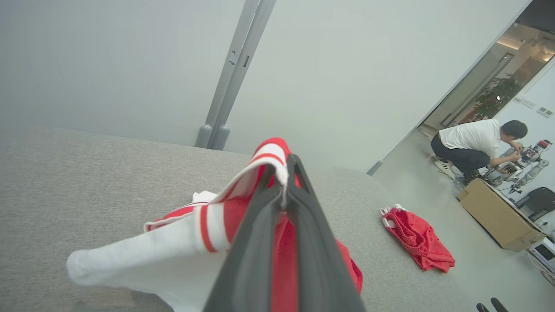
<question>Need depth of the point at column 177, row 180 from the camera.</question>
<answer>Approximately 13.4 inches.</answer>
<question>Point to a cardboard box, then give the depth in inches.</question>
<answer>column 498, row 215, 73.2 inches</answer>
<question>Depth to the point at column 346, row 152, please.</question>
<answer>Approximately 42.7 inches.</answer>
